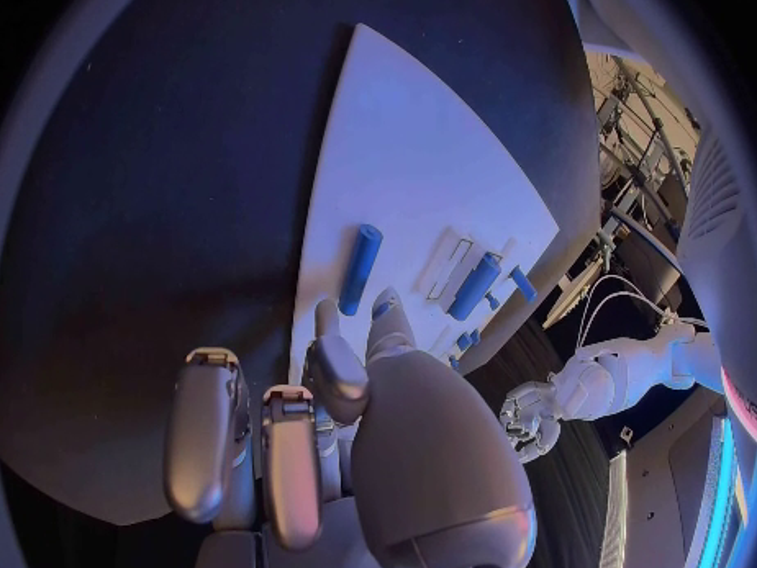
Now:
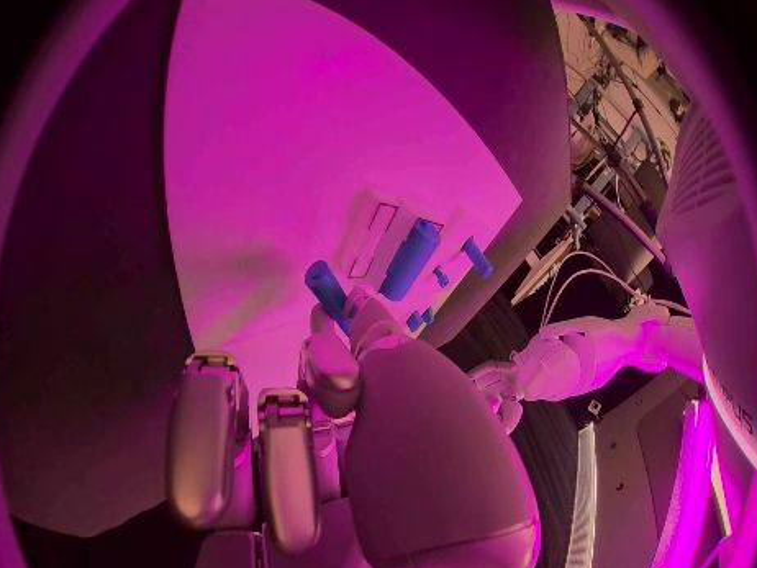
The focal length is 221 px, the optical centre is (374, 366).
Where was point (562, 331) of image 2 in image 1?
[597, 352]
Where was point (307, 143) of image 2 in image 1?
[416, 186]
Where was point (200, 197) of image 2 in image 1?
[333, 215]
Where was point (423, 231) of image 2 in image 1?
[488, 262]
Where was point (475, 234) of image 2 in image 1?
[521, 262]
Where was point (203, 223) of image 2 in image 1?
[330, 238]
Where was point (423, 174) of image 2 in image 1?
[488, 214]
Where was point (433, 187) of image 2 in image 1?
[494, 224]
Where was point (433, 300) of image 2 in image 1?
[481, 322]
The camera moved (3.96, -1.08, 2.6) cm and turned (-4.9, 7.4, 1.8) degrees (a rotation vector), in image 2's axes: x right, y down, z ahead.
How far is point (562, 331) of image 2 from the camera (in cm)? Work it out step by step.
Match in image 1: (597, 352)
Lens distortion: too large to triangulate
Estimated depth ≈ 30.4 cm
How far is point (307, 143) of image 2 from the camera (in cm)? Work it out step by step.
Match in image 1: (416, 186)
Lens distortion: too large to triangulate
Estimated depth ≈ 8.1 cm
